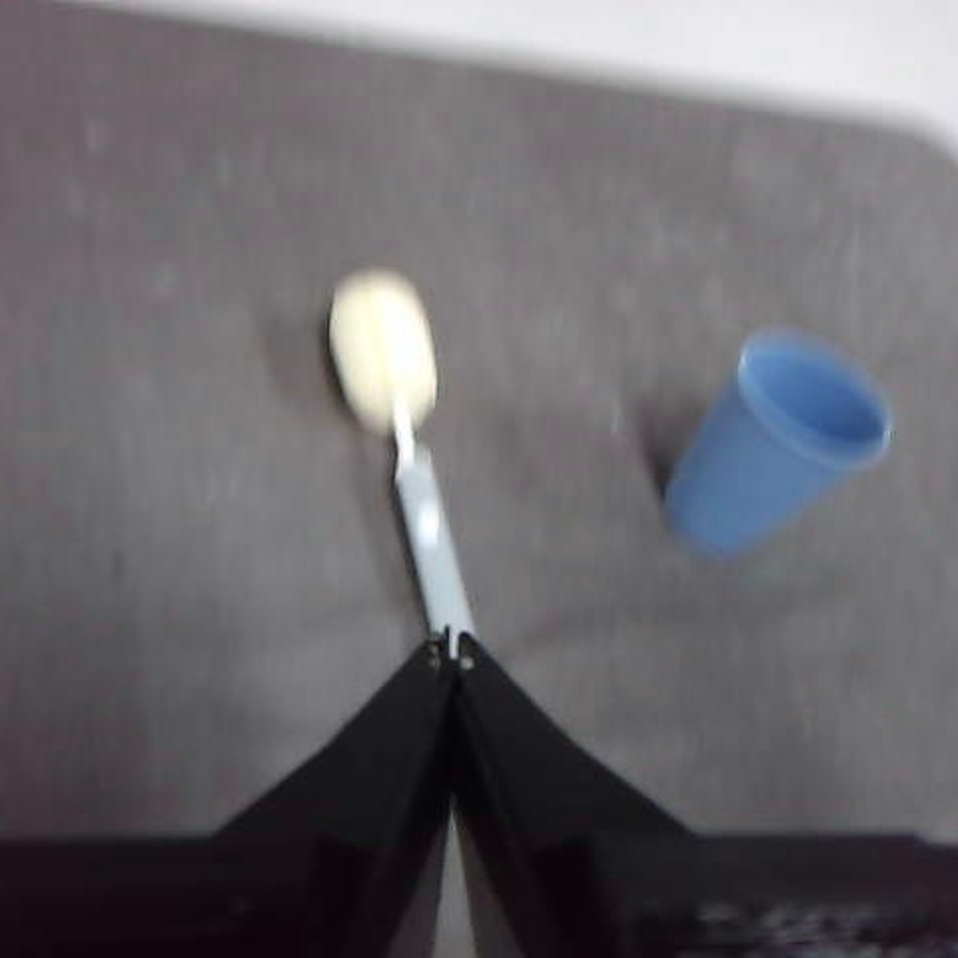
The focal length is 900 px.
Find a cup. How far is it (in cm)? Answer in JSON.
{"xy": [783, 434], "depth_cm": 44.1}
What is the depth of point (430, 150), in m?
0.682
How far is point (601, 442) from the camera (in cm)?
54.4
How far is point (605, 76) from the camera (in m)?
0.850
